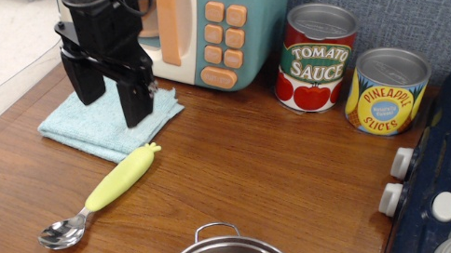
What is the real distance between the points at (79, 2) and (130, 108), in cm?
9.0
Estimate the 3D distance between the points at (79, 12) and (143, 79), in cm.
6.7
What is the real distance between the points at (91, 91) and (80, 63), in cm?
3.2
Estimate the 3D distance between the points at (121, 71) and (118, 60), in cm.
2.1
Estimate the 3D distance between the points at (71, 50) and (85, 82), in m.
0.031
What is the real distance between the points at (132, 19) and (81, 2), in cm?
5.0
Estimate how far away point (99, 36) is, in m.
0.421
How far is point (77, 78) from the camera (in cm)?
48.0
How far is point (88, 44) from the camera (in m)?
0.435
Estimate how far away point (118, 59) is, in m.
0.430
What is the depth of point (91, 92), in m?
0.501
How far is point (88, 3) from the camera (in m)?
0.400
